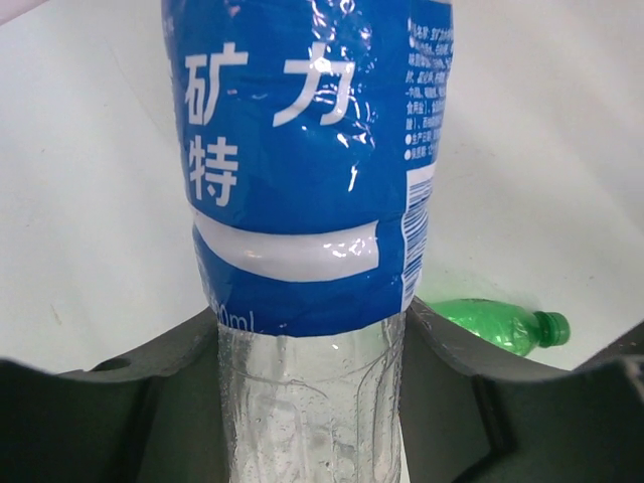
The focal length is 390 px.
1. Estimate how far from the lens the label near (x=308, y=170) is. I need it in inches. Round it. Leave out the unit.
3
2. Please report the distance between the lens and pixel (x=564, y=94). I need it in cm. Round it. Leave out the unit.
43
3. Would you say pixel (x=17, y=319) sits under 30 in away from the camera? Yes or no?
Yes
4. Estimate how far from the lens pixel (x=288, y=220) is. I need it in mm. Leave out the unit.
79
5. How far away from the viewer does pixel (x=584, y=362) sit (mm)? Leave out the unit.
358
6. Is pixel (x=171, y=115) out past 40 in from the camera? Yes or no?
No
